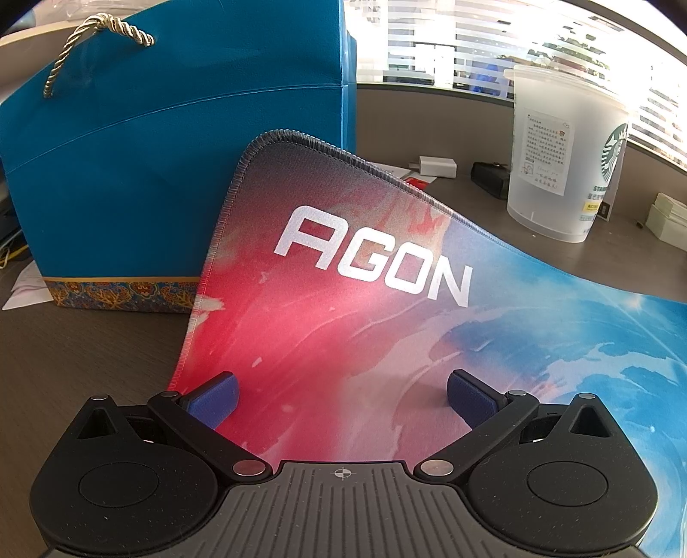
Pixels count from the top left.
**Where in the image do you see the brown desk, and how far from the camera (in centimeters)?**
(x=86, y=352), 16 centimeters

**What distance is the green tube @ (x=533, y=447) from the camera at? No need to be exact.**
I don't see any green tube in this image.

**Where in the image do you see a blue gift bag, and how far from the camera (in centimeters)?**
(x=141, y=171), 13 centimeters

